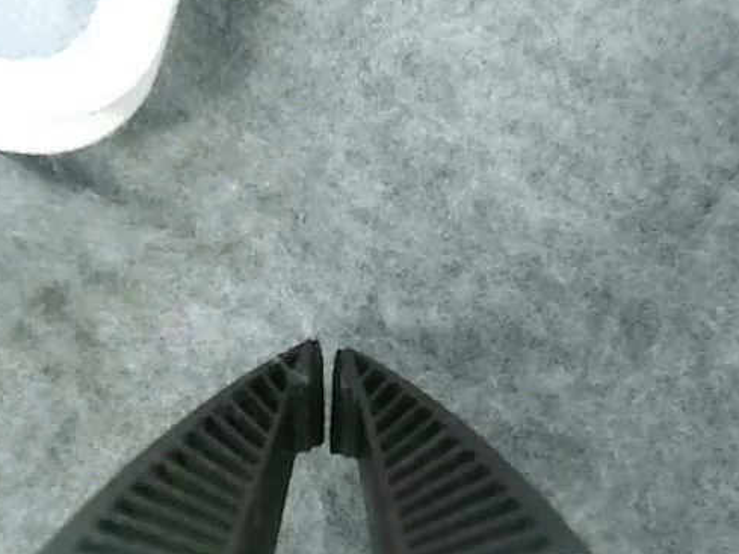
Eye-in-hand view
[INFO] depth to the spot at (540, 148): 0.14 metres
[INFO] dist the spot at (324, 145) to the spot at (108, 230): 0.05 metres
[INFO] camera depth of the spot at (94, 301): 0.14 metres
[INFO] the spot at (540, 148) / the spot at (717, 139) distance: 0.04 metres
